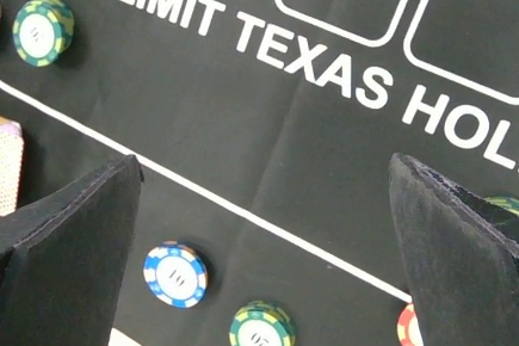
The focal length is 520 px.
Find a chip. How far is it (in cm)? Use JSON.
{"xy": [173, 265], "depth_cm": 32.8}
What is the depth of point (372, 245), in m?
0.300
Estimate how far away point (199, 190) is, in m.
0.334
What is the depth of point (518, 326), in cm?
7.5
